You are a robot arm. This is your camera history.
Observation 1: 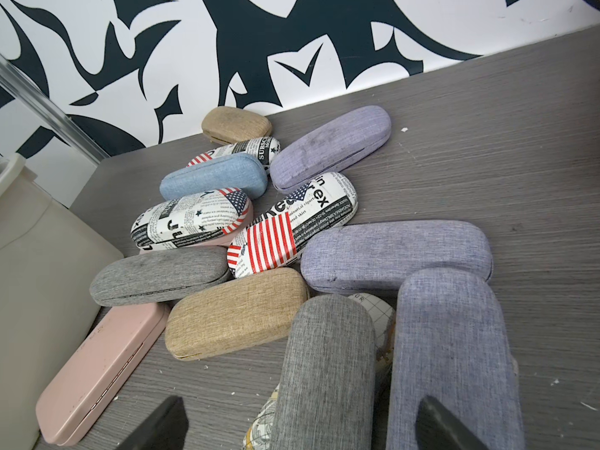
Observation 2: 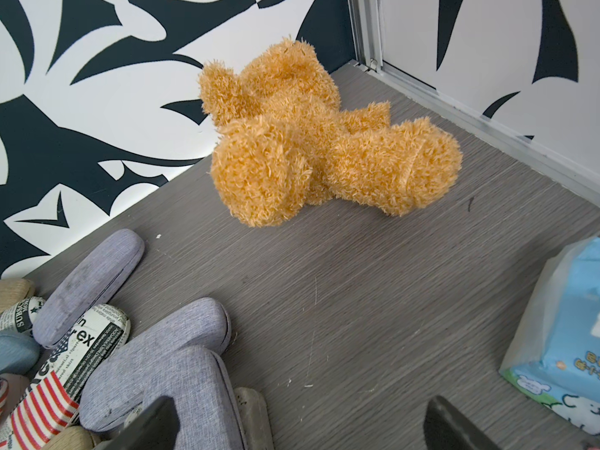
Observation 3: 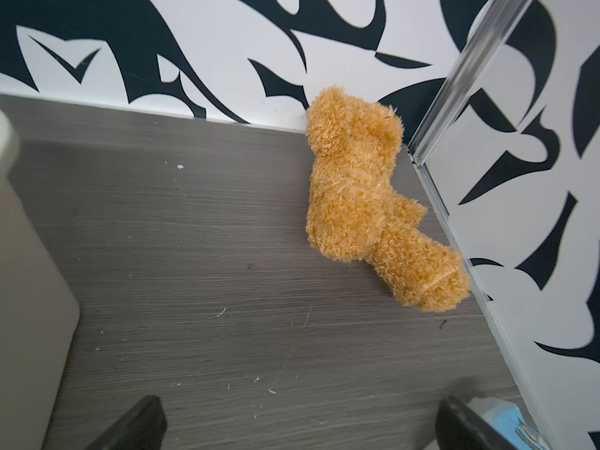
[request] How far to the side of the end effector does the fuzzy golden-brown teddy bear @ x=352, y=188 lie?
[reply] 0.034 m right.
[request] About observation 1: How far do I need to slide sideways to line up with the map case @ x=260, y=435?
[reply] 0.032 m left.
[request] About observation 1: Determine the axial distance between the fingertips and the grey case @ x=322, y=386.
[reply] About 0.053 m.
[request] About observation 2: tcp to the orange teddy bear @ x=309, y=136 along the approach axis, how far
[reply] About 0.231 m.
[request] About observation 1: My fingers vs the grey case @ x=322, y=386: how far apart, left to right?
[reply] 0.010 m right.
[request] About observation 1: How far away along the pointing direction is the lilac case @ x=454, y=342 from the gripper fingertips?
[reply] About 0.058 m.
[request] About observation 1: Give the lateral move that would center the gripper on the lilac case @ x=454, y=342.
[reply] 0.083 m right.
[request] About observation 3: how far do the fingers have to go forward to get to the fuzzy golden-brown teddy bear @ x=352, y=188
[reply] About 0.149 m.
